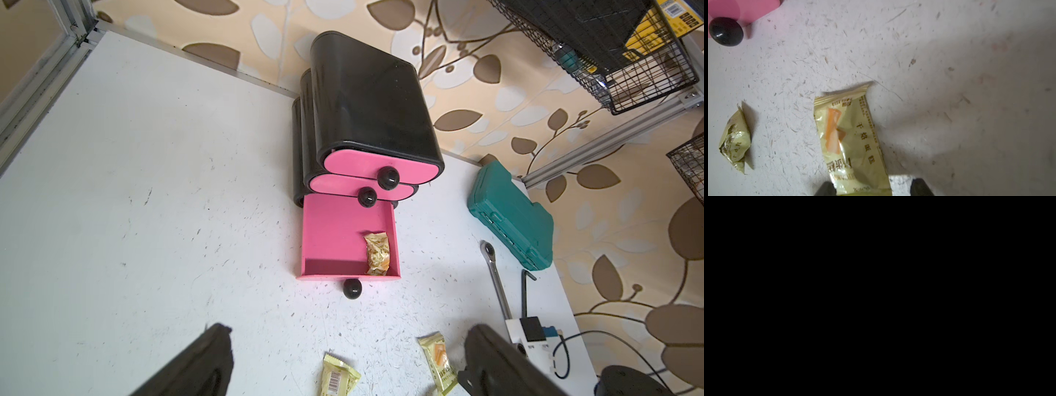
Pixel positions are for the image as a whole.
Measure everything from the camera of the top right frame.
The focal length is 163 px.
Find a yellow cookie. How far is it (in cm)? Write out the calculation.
Position in the image: (849, 141)
Edges: (821, 151), (878, 140)
Apparent size = sqrt((878 - 821)^2 + (151 - 140)^2) = 58 px
Physical size ≈ 4.3 cm
Depth = focal length * physical size / apparent size = 163 * 4.3 / 58 = 12.1 cm
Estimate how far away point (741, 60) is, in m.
0.221
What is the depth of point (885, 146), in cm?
11.9
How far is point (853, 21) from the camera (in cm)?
12.5
